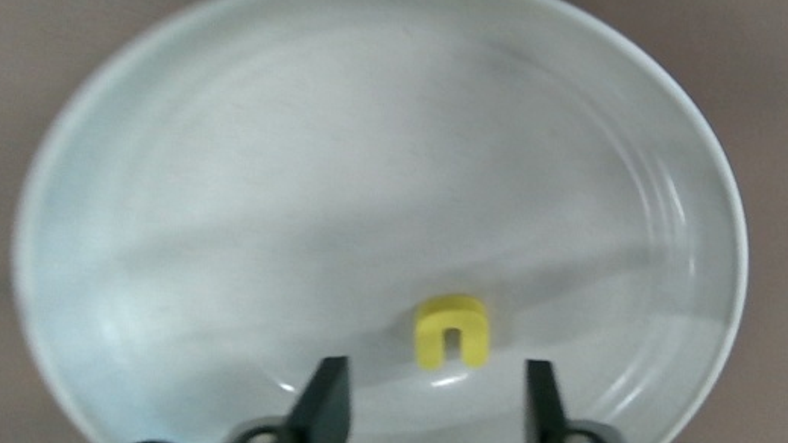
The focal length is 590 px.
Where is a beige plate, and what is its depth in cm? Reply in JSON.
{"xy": [173, 116], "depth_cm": 15.0}
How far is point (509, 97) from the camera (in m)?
0.161
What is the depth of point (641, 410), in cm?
19.8
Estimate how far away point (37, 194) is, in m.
0.138
